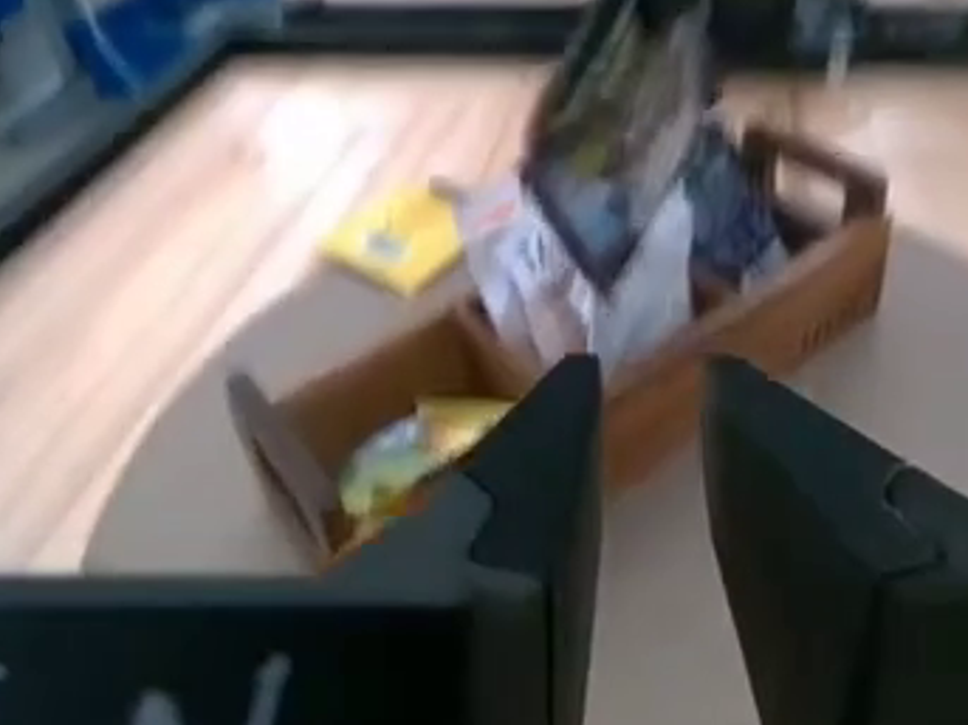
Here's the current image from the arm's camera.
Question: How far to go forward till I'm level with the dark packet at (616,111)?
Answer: 9.2cm forward.

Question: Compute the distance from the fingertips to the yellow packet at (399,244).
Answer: Estimated at 34.5cm.

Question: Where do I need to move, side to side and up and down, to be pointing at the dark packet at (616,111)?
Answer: Jog 0.1cm to the left and 1.6cm up.

